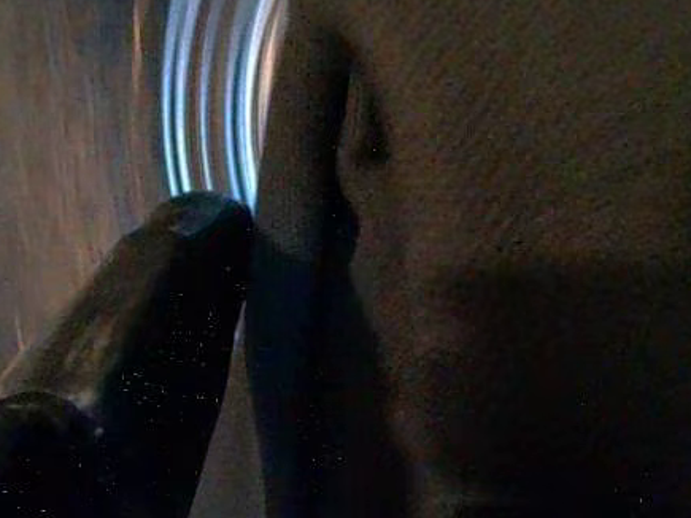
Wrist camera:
Find the distance between the spot at pixel [590, 15] and the camera. (Unit: m) Answer: 0.056 metres.
Find the distance between the dark garment near [580, 175] and the camera. (Unit: m) Answer: 0.056 metres.
Find the distance between the spot at pixel [70, 402] and the camera. (Unit: m) Answer: 0.058 metres.
Find the distance between the spot at pixel [382, 463] and the camera. (Unit: m) Answer: 0.083 metres.
Find the distance between the spot at pixel [165, 239] and the camera. (Unit: m) Answer: 0.081 metres.
Find the distance between the spot at pixel [458, 61] and the camera. (Unit: m) Answer: 0.059 metres.
